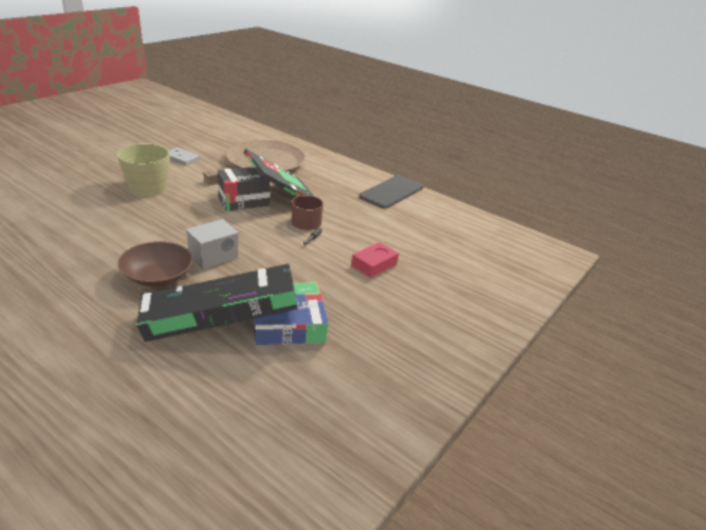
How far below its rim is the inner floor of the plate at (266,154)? 13 millimeters
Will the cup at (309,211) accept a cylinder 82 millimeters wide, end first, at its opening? No
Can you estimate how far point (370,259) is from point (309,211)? 156 millimeters
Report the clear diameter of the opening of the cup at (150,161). 90 millimeters
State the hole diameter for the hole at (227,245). 24 millimeters
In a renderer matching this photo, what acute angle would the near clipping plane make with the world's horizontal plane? 57°
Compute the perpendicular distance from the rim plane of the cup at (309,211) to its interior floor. 34 millimeters
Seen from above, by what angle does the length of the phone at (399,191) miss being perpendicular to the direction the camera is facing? 52°
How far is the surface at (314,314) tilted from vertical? 90°
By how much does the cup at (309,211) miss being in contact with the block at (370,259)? 122 millimeters
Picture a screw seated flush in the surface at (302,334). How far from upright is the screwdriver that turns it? 90°
